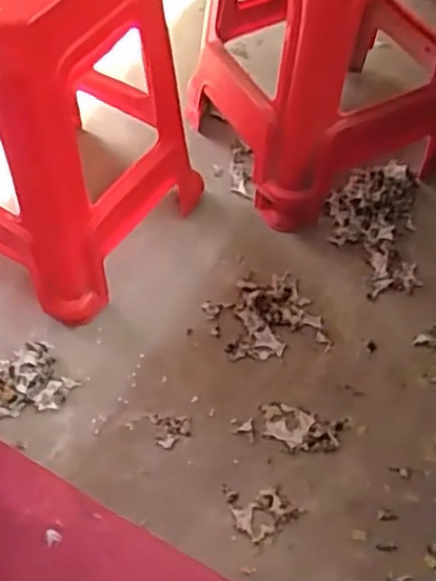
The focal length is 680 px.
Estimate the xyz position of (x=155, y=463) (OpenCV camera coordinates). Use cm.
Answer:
(-9.6, 26.7, 101.5)

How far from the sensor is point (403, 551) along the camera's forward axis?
0.946 meters

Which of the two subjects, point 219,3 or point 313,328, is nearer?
point 313,328

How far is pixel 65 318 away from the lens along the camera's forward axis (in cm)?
113.9

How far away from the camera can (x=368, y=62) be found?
155.8 centimetres

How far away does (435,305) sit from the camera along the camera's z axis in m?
1.209

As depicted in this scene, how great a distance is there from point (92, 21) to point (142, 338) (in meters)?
0.486

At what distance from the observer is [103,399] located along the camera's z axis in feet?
3.481

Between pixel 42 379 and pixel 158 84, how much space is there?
1.680 feet

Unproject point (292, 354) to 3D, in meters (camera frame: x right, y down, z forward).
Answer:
(0.123, 0.110, 1.140)

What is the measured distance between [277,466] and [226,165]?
0.640 metres

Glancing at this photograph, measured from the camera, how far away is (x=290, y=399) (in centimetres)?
108.5

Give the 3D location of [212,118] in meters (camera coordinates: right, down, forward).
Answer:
(-0.015, -0.340, 1.434)

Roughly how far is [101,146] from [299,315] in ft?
1.857

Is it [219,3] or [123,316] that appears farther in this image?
[219,3]

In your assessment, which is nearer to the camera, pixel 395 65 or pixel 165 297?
pixel 165 297

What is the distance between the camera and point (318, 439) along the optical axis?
1.036 metres

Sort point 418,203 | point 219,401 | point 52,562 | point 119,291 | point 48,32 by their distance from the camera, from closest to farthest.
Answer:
point 52,562 → point 48,32 → point 219,401 → point 119,291 → point 418,203

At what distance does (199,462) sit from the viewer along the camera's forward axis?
1014 mm

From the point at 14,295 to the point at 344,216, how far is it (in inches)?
24.39

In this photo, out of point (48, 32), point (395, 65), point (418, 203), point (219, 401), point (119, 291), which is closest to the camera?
point (48, 32)

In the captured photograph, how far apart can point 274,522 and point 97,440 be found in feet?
0.978

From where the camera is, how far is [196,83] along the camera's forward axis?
55.74 inches
